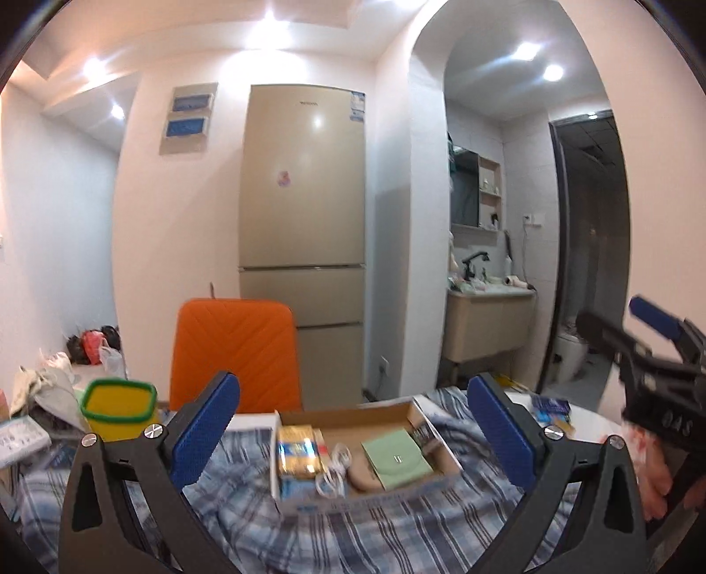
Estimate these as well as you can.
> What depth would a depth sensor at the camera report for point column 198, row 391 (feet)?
approximately 2.0 ft
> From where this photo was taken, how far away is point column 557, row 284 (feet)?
approximately 5.1 ft
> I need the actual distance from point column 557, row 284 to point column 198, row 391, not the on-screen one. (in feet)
approximately 7.0 ft
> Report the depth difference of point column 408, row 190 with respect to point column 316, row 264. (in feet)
approximately 0.6 ft
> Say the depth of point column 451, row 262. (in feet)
approximately 4.5 ft
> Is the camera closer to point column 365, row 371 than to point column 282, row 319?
no
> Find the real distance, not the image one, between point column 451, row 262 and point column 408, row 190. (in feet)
approximately 1.5 ft
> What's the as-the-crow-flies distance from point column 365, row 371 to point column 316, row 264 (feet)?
approximately 3.4 ft
